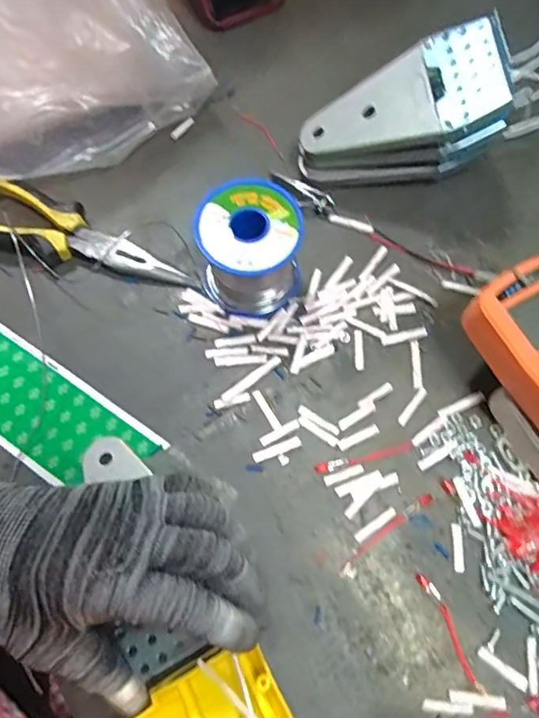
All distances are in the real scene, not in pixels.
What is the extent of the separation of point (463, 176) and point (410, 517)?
25.8 centimetres

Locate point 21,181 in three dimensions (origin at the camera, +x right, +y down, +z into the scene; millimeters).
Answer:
(-172, -123, 388)

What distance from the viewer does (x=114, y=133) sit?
1.336 ft

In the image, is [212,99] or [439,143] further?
[212,99]

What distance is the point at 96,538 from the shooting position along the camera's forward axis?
248 millimetres

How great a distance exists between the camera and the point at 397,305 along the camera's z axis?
0.375m

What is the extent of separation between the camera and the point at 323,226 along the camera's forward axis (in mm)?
398

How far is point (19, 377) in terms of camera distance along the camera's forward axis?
0.357m

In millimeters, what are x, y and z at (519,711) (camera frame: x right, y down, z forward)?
(139, 196, 287)

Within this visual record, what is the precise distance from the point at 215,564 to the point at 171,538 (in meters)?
0.025

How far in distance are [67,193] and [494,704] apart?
1.413ft

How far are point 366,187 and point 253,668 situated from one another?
330 millimetres

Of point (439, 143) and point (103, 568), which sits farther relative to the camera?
point (439, 143)

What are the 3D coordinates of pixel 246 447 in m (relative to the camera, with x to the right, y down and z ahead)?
(-0.015, 0.057, 0.341)

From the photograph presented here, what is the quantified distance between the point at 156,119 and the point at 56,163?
8.0 centimetres

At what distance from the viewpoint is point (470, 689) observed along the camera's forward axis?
290 mm

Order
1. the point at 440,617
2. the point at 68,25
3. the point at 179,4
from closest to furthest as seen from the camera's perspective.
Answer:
1. the point at 440,617
2. the point at 68,25
3. the point at 179,4

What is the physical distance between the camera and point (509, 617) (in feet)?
0.989

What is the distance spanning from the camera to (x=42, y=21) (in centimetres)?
37.2

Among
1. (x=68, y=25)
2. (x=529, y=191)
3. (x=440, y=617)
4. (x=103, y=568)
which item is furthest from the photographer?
(x=529, y=191)

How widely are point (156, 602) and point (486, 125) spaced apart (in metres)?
0.349

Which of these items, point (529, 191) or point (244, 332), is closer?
point (244, 332)

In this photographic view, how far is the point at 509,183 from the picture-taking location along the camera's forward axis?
1.356 feet
